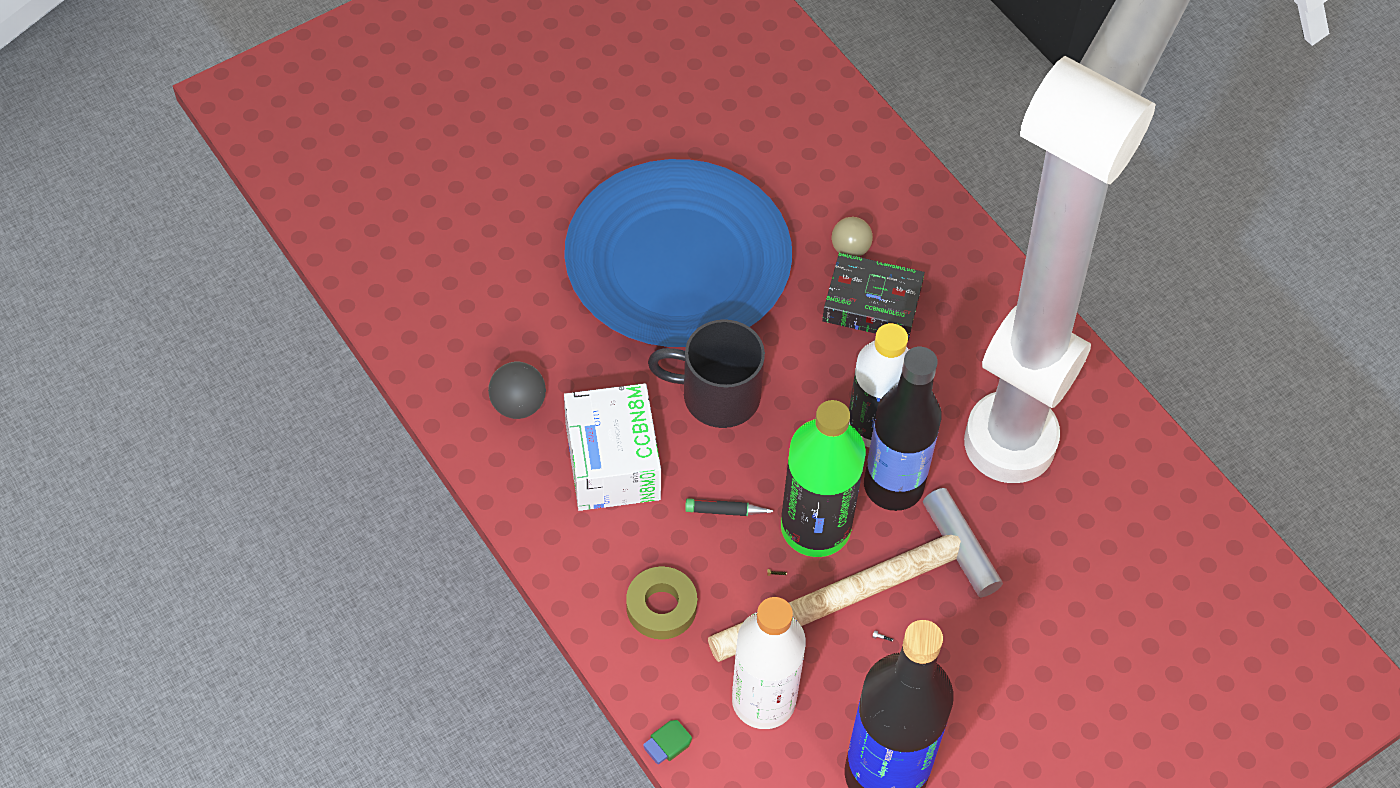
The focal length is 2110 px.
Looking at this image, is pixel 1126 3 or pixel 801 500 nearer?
pixel 1126 3

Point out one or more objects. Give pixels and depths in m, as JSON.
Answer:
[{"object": "box", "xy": [612, 447], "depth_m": 2.012}, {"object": "bottle", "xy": [901, 715], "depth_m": 1.726}]

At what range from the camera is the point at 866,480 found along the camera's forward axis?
2051 millimetres

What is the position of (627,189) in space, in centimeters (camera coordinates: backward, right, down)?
(-222.4, -7.7, -21.6)

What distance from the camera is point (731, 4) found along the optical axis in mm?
2379

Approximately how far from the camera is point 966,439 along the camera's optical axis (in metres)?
2.078

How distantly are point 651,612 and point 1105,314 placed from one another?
1204 mm

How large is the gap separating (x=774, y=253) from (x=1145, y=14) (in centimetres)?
62.2

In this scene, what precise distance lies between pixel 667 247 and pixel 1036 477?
45.4 centimetres

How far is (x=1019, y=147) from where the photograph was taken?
3105 millimetres

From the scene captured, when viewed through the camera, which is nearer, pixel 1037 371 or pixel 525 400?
pixel 1037 371

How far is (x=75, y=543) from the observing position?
2740mm

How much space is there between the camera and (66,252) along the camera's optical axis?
2971mm

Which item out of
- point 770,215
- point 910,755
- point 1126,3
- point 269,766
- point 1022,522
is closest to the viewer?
point 1126,3

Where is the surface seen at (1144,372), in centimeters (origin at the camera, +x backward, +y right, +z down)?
(-291.1, 61.4, -3.0)

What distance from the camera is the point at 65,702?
8.621ft

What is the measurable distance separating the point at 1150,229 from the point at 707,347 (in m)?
1.148

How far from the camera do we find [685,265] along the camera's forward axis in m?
2.192
